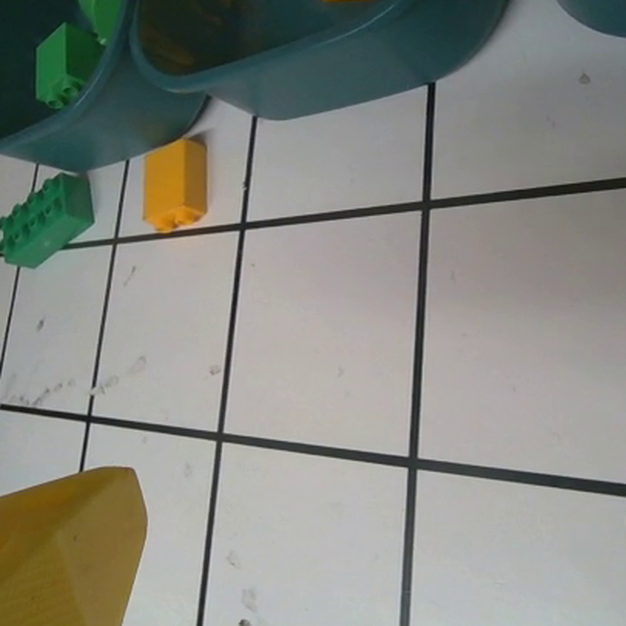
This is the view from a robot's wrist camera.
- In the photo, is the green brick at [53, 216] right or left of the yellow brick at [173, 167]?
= left
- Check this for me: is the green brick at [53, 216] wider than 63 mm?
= no
